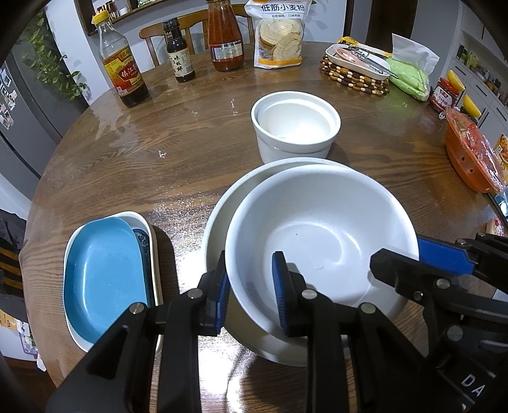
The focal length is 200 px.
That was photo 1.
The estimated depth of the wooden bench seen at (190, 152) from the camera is 23.1 centimetres.
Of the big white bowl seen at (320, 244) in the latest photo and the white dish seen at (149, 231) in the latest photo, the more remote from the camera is the white dish.
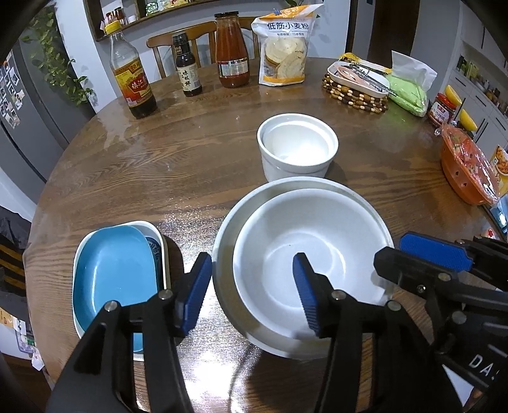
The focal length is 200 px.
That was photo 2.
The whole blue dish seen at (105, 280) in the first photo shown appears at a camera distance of 15.0 centimetres.
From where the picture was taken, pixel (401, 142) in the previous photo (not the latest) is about 22.5 centimetres away.
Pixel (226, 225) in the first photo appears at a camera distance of 12.6 centimetres.
